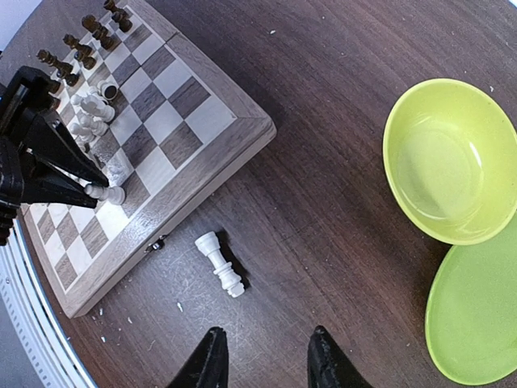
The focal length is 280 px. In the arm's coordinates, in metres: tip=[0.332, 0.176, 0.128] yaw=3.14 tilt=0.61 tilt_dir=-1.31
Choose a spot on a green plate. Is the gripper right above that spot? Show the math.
Green plate: at (471, 314)
Spot straight below the gripper: (293, 287)
Error right in the picture ≈ 0.153 m
Error up in the picture ≈ -0.037 m
Picture right, in the arm's axes = (cos(yaw), sin(yaw)) = (cos(3.14), sin(3.14)) = (-1.000, 0.002)
Picture up, in the arm's axes = (-sin(yaw), cos(yaw)) = (-0.002, -1.000)
Move = error right × picture right + error up × picture up = 0.153 × (-1.000, 0.002) + (-0.037) × (-0.002, -1.000) = (-0.153, 0.037) m
Goal = tip + move = (0.332, 0.176) + (-0.153, 0.037) = (0.179, 0.213) m
Distance to move = √((-0.153)² + 0.037²) = 0.157 m
Lined up (within 0.02 m)? 0.157 ≥ 0.02, so no
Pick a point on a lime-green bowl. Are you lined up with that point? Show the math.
Lime-green bowl: at (449, 147)
Spot straight below the gripper: (293, 287)
Error right in the picture ≈ 0.132 m
Error up in the picture ≈ 0.102 m
Picture right, in the arm's axes = (cos(yaw), sin(yaw)) = (cos(3.14), sin(3.14)) = (-1.000, 0.002)
Picture up, in the arm's axes = (-sin(yaw), cos(yaw)) = (-0.002, -1.000)
Move = error right × picture right + error up × picture up = 0.132 × (-1.000, 0.002) + 0.102 × (-0.002, -1.000) = (-0.132, -0.102) m
Goal = tip + move = (0.332, 0.176) + (-0.132, -0.102) = (0.200, 0.074) m
Distance to move = √((-0.132)² + (-0.102)²) = 0.167 m
Lined up (within 0.02 m)? 0.167 ≥ 0.02, so no
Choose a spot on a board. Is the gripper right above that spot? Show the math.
Board: at (186, 128)
Spot straight below the gripper: (293, 287)
Error right in the picture ≈ -0.080 m
Error up in the picture ≈ 0.127 m
Picture right, in the arm's axes = (cos(yaw), sin(yaw)) = (cos(3.14), sin(3.14)) = (-1.000, 0.002)
Picture up, in the arm's axes = (-sin(yaw), cos(yaw)) = (-0.002, -1.000)
Move = error right × picture right + error up × picture up = -0.080 × (-1.000, 0.002) + 0.127 × (-0.002, -1.000) = (0.080, -0.127) m
Goal = tip + move = (0.332, 0.176) + (0.080, -0.127) = (0.412, 0.049) m
Distance to move = √(0.080² + (-0.127)²) = 0.150 m
Lined up (within 0.02 m)? 0.150 ≥ 0.02, so no
